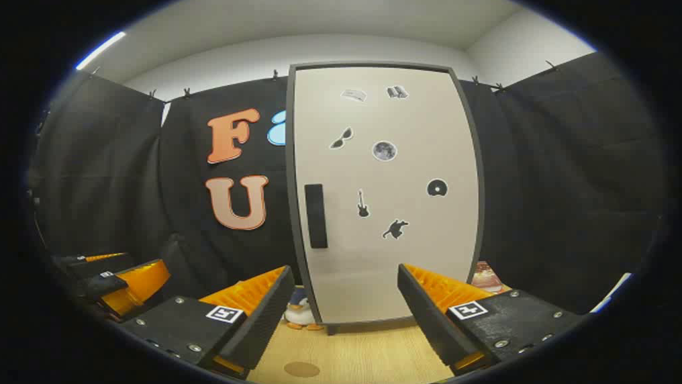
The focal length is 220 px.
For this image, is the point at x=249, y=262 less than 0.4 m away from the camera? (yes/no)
no
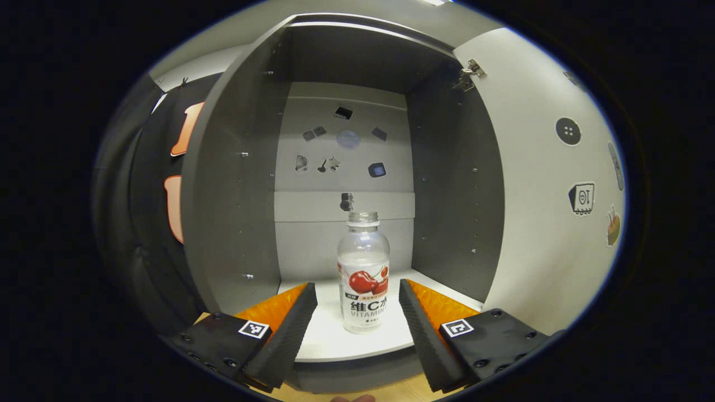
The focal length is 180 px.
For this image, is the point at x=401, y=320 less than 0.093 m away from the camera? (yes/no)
no
